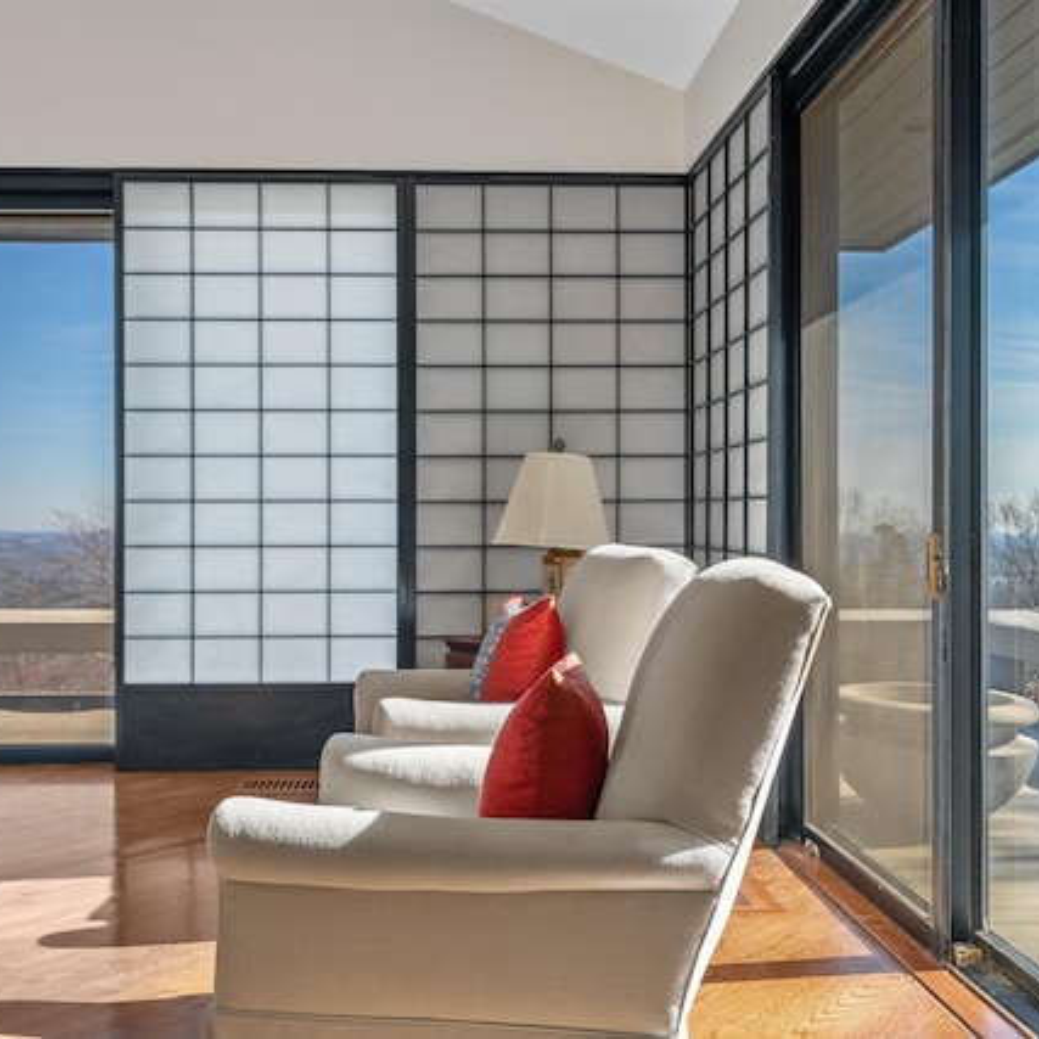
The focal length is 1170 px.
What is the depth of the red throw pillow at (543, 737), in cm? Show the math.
Opposite edges: (568, 654), (568, 820)
Actual size: about 25.2 cm
Apparent size = 820 - 654 = 166 px
Distance from the camera = focal length * actual size / apparent size = 1170 * 25.2 / 166 = 177.6 cm
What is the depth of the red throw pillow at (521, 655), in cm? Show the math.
Opposite edges: (476, 695), (560, 617)
Actual size: about 28.6 cm
Apparent size = sqrt((560 - 476)^2 + (695 - 617)^2) = 115 px
Distance from the camera = focal length * actual size / apparent size = 1170 * 28.6 / 115 = 291.0 cm
